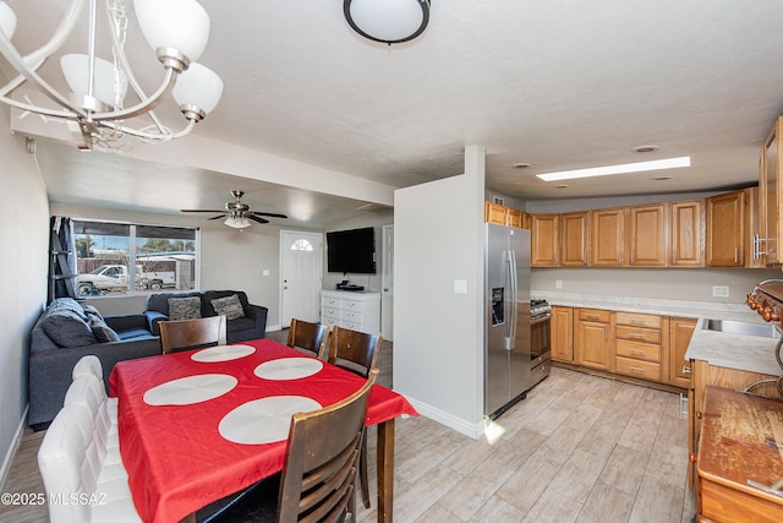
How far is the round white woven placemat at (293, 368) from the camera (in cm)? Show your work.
Edges: (253, 370), (322, 367)
Physical span: about 37.8 cm
Apparent span = sqrt((322 - 253)^2 + (370 - 367)^2) = 69 px
Focal length: about 330 px
Depth = focal length * physical span / apparent span = 330 * 37.8 / 69 = 180.8 cm
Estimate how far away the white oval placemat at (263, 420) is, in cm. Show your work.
Edges: (218, 431), (321, 407)
Physical span: about 39.5 cm
Apparent span = sqrt((321 - 218)^2 + (431 - 407)^2) = 106 px
Depth = focal length * physical span / apparent span = 330 * 39.5 / 106 = 123.0 cm
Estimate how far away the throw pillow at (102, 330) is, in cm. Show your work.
Edges: (89, 315), (115, 342)
Physical span: about 34.5 cm
Apparent span = sqrt((115 - 89)^2 + (342 - 315)^2) = 37 px
Depth = focal length * physical span / apparent span = 330 * 34.5 / 37 = 307.7 cm
